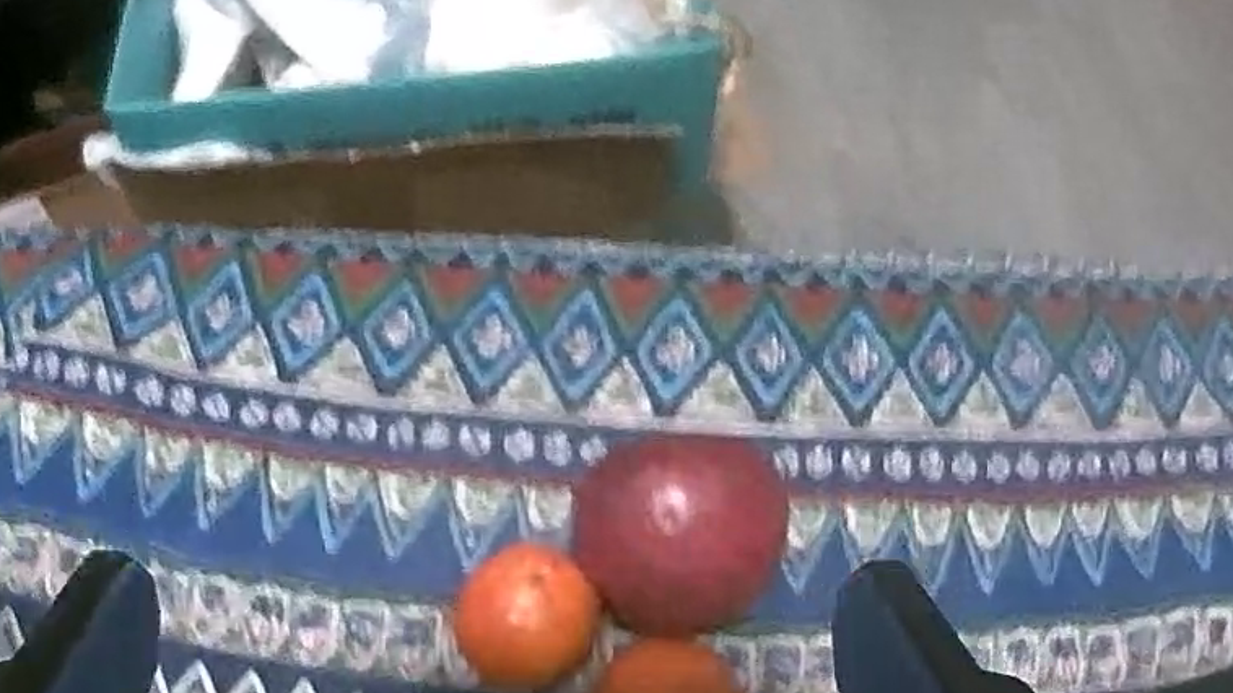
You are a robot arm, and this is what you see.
the small orange near x=521, y=610 aperture needed ... 45 millimetres
distance camera to the teal crate near x=666, y=90 ... 539 millimetres
the small orange near x=521, y=610 z distance from camera ... 294 millimetres
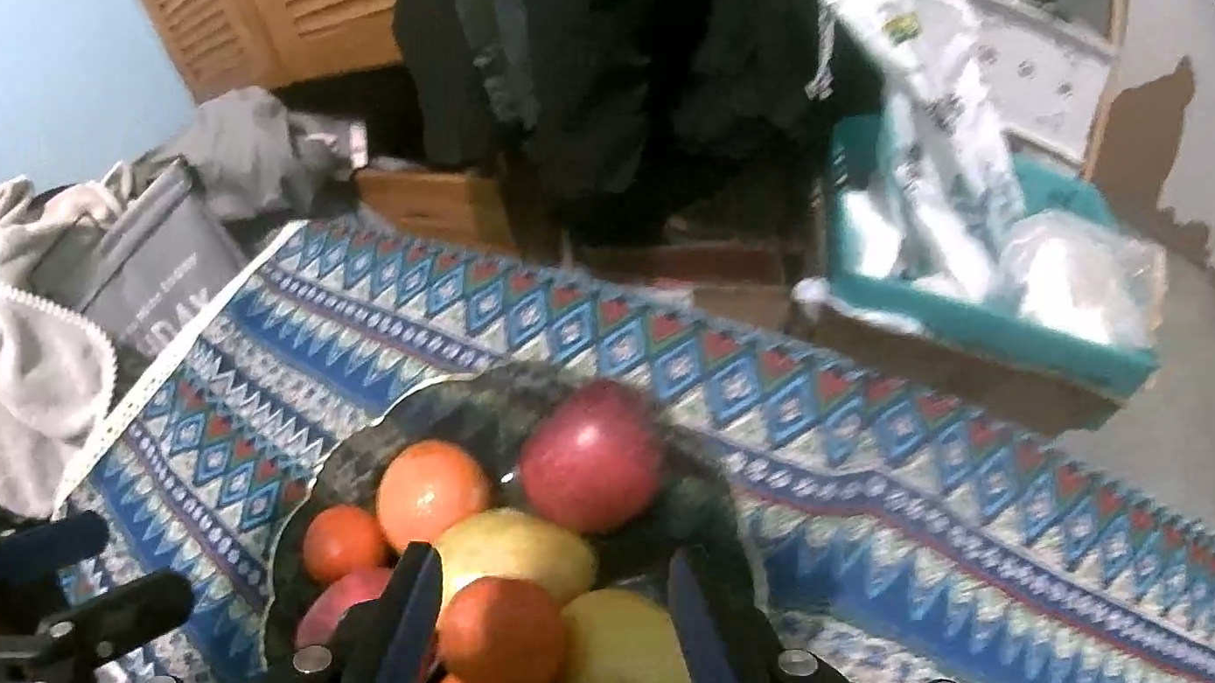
the apple near x=592, y=463 aperture needed ... 70 millimetres
distance camera to the apple near x=592, y=463 ... 228 millimetres
the bowl near x=490, y=412 z distance from camera ... 328 millimetres
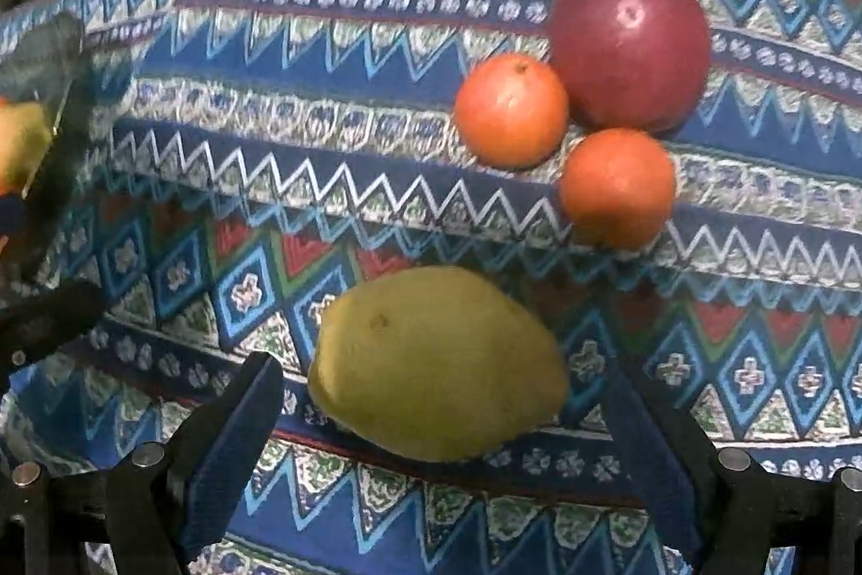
the pear near x=428, y=362 aperture needed ... 65 millimetres
distance camera to the small orange near x=512, y=108 ... 168 millimetres
the pear near x=428, y=362 z distance from camera ... 117 millimetres
